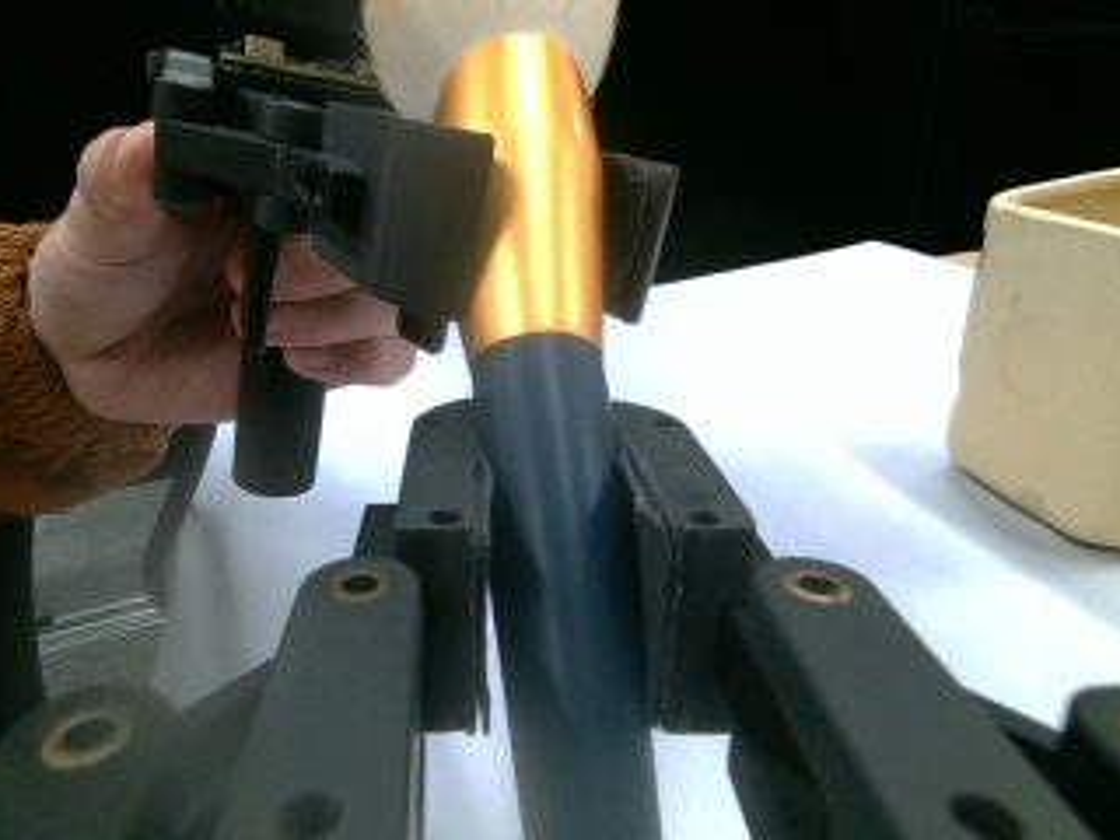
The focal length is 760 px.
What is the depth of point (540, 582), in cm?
7.9
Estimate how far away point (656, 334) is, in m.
0.471
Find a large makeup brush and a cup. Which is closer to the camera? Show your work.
Large makeup brush: at (488, 64), depth ~ 9.7 cm
Cup: at (1086, 400), depth ~ 23.9 cm
Comparison: 9.7 < 23.9
Closer: large makeup brush
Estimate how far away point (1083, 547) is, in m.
0.260
